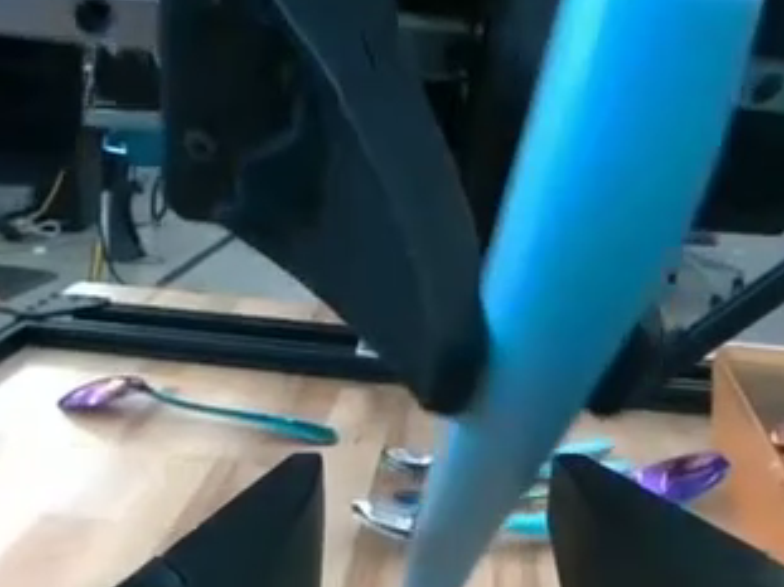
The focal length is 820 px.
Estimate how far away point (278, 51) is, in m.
0.113
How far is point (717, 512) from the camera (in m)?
0.483
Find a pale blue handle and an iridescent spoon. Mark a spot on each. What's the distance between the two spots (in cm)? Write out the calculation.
Pale blue handle: at (646, 59), depth ≈ 6.4 cm
Iridescent spoon: at (102, 389), depth ≈ 58.7 cm
Offset across the image ≈ 21.8 cm
Depth offset = 58.7 − 6.4 = 52.3 cm
Total distance = √(offset across the image² + depth offset²) = √(21.8² + 52.3²) = 56.7 cm
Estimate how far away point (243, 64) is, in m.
0.120
